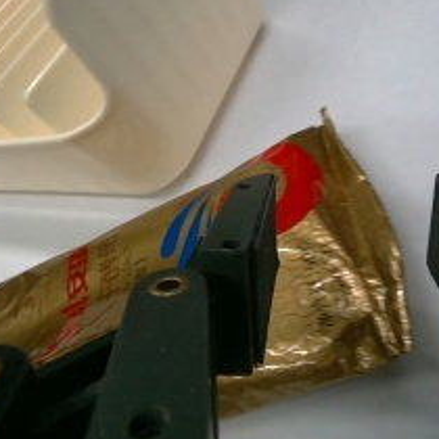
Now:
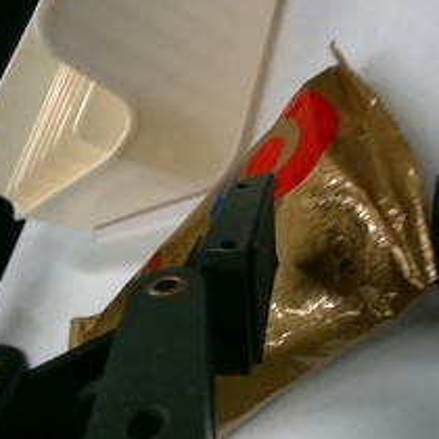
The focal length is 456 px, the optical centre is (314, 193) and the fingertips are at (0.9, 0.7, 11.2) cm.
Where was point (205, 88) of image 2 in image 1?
[176, 99]
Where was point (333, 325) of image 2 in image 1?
[303, 369]
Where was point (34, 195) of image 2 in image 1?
out of view
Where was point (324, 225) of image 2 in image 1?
[307, 277]
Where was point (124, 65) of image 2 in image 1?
[111, 50]
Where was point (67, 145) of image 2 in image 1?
[1, 106]
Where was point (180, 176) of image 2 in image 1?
[121, 174]
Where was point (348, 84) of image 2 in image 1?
[333, 150]
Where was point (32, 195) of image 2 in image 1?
out of view
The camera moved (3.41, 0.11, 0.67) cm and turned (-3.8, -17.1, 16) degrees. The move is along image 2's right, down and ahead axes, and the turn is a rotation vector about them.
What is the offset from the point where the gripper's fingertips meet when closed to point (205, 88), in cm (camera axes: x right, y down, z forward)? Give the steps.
In image 1: (176, 99)
Lens distortion: small
With the camera's turn undone = (176, 99) rotated by (3.8, 17.1, -16) degrees = (290, 95)
Shift in x = 290 - 205 = 85 px
Pixels from centre = 290 - 314 = -24 px
Depth = (focal length * move right - pixels from centre * move ahead) / shift = (456 * 3.41 - (-24) * 0.67) / 85 = (1554.96 - (-16.08)) / 85 = 1571.04 / 85 = 18.5 cm
Right of the camera = (x - centre x) * depth / focal length = (205 - 314) * 18.5 / 456 = -4.4 cm
Down from the camera = (y - centre y) * depth / focal length = (88 - 193) * 18.5 / 456 = -4.3 cm
From the fingertips = (right, down, depth) - fingertips = (-4.4, -4.3, 18.5) - (0.9, 0.7, 11.2) = (-5.3, -5.0, 7.3) cm
If I closed now, would that point be between the fingertips? no
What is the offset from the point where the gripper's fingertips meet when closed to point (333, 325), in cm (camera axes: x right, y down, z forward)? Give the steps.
In image 1: (303, 369)
Lens distortion: small
With the camera's turn undone = (303, 369) rotated by (3.8, 17.1, -16) degrees = (487, 320)
Shift in x = 487 - 333 = 154 px
Pixels from centre = 487 - 314 = 173 px
Depth = (focal length * move right - pixels from centre * move ahead) / shift = (456 * 3.41 - 173 * 0.67) / 154 = (1554.96 - 115.91) / 154 = 1439.05 / 154 = 9.3 cm
Right of the camera = (x - centre x) * depth / focal length = (333 - 314) * 9.3 / 456 = 0.4 cm
Down from the camera = (y - centre y) * depth / focal length = (325 - 193) * 9.3 / 456 = 2.7 cm
From the fingertips = (right, down, depth) - fingertips = (0.4, 2.7, 9.3) - (0.9, 0.7, 11.2) = (-0.5, 2.0, -1.9) cm
If I closed now, would that point be between the fingertips? maybe
